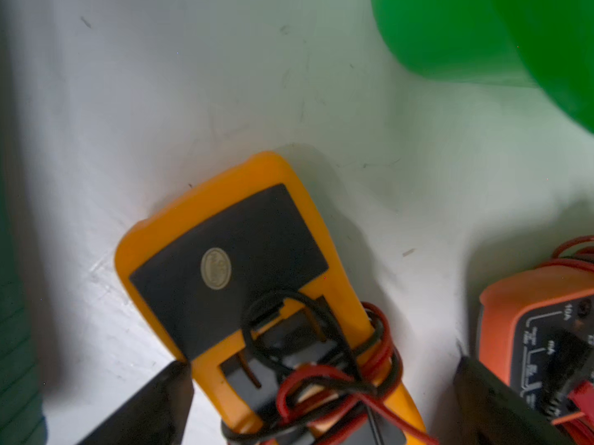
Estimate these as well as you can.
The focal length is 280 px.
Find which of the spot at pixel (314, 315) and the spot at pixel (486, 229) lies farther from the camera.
the spot at pixel (486, 229)
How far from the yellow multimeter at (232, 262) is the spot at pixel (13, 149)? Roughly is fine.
about 9 centimeters
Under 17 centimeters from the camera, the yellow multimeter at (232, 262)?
yes
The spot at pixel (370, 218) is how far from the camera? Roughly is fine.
about 14 centimeters
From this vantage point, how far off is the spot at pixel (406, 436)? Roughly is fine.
about 11 centimeters
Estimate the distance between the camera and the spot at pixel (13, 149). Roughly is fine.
about 11 centimeters
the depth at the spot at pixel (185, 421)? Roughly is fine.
about 10 centimeters
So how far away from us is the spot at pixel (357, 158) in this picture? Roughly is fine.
about 13 centimeters
